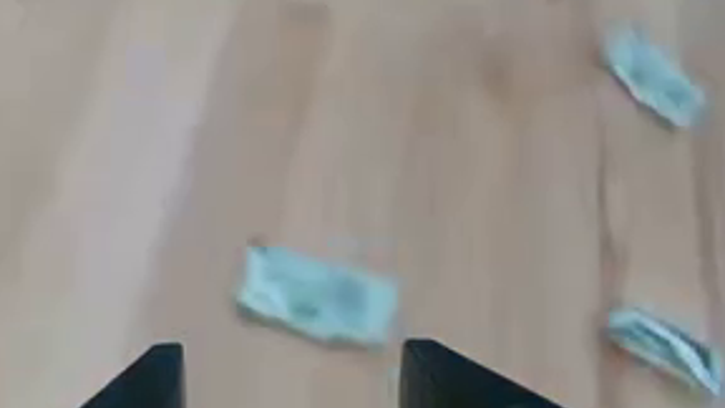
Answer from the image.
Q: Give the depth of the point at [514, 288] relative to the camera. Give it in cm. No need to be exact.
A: Maybe 36 cm.
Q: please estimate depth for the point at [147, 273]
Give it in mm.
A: Estimated at 308 mm.
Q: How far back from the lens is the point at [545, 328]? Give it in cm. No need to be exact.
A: Approximately 35 cm.
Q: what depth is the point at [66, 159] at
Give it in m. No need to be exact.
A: I'd estimate 0.32 m.
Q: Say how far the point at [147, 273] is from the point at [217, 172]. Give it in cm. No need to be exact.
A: Roughly 6 cm.
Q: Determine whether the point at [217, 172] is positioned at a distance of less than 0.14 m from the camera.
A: No.
